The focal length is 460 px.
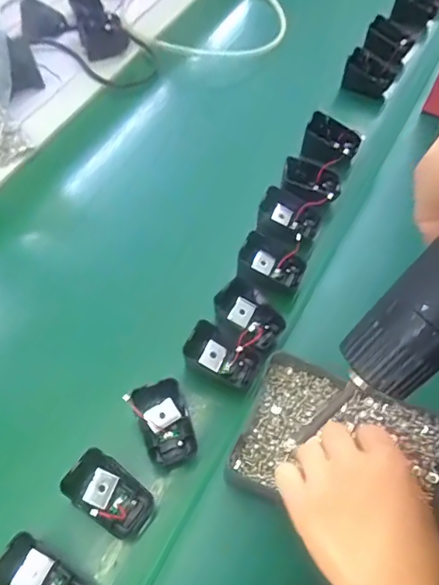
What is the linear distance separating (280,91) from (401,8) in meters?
0.347

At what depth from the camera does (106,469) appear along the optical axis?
1.174 feet

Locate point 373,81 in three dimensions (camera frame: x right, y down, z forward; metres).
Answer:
(0.202, -0.273, 0.674)

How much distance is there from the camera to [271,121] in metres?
1.149

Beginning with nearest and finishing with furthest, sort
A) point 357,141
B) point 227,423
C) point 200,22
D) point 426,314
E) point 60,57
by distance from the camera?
point 426,314 < point 227,423 < point 357,141 < point 60,57 < point 200,22

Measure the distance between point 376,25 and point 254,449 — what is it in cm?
62.0

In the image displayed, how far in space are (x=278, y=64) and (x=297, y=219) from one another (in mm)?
598

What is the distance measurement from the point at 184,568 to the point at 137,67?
0.692m

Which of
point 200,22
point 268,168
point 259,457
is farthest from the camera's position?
point 268,168

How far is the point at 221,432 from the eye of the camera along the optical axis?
0.416m

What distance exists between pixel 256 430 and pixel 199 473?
7.7cm

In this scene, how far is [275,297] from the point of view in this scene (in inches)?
18.63

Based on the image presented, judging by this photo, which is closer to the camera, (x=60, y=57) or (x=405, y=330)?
(x=405, y=330)

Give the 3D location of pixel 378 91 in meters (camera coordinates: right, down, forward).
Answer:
(0.209, -0.262, 0.678)

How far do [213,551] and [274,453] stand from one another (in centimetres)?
11.8

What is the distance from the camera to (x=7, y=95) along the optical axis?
599 mm

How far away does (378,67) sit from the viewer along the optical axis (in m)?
0.683

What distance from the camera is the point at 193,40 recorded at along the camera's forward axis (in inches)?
41.55

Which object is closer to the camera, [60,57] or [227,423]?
[227,423]

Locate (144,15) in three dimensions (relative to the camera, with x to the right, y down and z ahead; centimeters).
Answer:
(-17.1, -59.9, 110.2)

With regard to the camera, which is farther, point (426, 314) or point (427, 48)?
point (427, 48)

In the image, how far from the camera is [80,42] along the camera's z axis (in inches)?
28.84

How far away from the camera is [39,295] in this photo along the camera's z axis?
0.873 meters
